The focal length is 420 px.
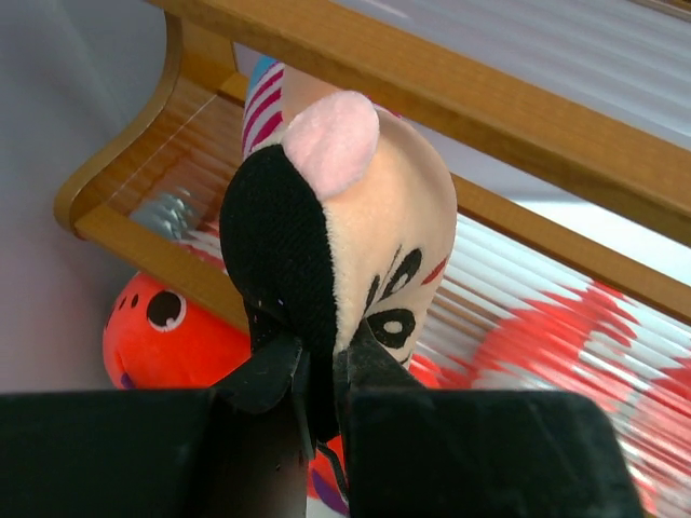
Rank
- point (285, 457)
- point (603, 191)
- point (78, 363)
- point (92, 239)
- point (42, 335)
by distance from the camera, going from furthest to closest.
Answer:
point (78, 363)
point (42, 335)
point (92, 239)
point (603, 191)
point (285, 457)

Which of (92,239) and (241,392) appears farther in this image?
(92,239)

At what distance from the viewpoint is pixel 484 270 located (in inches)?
12.60

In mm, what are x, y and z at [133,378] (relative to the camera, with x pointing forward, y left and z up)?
(238, 122, -64)

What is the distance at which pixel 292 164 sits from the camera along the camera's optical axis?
0.11 meters

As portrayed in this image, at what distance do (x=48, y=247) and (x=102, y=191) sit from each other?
2.46 inches

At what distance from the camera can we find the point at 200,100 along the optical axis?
265mm

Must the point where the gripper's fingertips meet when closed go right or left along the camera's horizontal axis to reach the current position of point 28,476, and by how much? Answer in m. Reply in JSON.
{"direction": "left", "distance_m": 0.017}

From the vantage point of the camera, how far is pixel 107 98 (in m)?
0.32

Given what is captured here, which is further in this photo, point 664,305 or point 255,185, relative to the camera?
point 664,305

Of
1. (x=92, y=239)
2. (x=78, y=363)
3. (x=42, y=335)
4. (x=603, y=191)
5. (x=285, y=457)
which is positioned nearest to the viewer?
(x=285, y=457)

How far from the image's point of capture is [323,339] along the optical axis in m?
0.10

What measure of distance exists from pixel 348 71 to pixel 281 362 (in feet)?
0.23

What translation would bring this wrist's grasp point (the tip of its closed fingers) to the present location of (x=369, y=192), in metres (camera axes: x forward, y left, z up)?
(-0.040, -0.011, 0.035)

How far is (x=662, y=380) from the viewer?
0.29 m

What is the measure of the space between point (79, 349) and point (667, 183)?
13.02 inches

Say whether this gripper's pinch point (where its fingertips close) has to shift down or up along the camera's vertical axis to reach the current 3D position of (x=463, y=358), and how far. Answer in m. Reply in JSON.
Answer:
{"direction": "down", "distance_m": 0.052}

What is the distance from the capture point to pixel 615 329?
0.30 meters

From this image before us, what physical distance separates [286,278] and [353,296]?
1.7 cm

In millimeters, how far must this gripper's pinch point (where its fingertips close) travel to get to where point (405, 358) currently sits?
41

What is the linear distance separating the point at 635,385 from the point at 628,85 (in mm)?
234

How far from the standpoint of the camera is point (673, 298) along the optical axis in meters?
0.23

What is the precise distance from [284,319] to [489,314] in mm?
240

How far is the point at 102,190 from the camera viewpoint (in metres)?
0.23

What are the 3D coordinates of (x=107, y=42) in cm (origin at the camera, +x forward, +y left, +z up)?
(29.1, 16.8, 15.5)

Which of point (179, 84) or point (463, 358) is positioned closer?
point (179, 84)

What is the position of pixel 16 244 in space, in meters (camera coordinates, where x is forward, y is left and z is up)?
(0.229, 0.182, 0.011)
